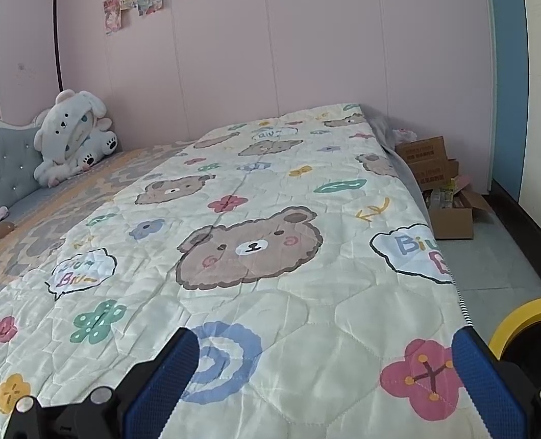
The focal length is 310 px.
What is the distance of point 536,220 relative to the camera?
0.98 meters

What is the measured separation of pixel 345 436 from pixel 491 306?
1054mm

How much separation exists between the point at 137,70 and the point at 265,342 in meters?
2.09

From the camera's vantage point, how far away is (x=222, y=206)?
64.6 centimetres

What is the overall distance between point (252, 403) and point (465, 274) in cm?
119.8

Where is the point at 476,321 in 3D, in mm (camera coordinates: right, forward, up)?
(699, 864, -350)

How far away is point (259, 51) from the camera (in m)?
1.57

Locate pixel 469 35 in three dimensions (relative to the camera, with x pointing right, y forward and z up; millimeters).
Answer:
(980, 1194, 1006)

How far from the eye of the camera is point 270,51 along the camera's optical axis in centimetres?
156.0

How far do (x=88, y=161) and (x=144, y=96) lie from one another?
577 mm

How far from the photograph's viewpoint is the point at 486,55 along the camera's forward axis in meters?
1.21

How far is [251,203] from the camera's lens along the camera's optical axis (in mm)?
621

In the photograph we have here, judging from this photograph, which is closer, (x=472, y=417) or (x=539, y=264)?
(x=472, y=417)

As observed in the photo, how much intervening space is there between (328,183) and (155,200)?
44.6cm

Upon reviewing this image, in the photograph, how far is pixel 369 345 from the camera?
0.820 ft

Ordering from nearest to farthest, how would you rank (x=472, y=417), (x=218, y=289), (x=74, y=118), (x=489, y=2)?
(x=472, y=417)
(x=218, y=289)
(x=489, y=2)
(x=74, y=118)

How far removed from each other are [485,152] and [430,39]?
716 mm

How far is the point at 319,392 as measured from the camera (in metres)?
0.21

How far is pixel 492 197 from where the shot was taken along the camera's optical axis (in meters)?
1.48

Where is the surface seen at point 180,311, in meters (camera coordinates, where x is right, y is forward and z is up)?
(-0.110, 0.353, -0.107)

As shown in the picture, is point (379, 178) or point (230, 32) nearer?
point (379, 178)

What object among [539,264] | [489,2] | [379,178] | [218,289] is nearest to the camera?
[218,289]
